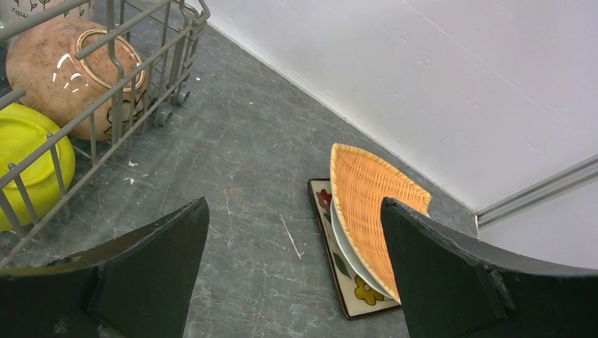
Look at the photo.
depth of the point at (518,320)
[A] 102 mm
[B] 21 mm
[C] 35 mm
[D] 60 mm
D
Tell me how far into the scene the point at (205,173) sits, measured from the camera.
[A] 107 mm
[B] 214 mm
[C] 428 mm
C
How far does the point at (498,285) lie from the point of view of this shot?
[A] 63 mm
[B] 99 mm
A
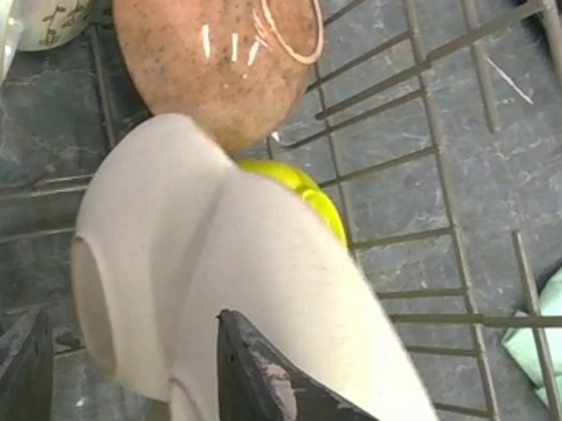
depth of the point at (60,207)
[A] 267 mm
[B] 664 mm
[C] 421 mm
C
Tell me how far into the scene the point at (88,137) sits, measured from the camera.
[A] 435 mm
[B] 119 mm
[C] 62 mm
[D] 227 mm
A
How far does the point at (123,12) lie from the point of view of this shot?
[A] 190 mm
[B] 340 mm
B
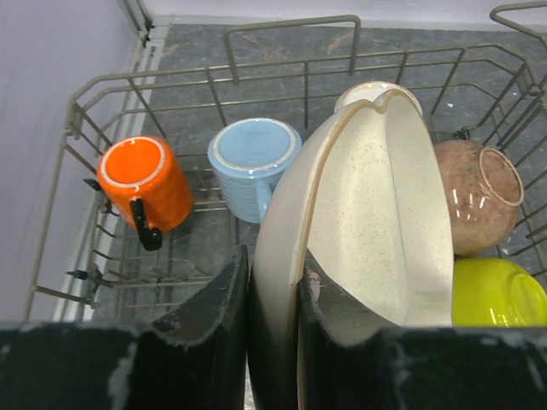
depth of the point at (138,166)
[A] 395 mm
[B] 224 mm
A
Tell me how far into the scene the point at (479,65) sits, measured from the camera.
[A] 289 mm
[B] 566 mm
B
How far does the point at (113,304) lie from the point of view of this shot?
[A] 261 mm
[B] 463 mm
B
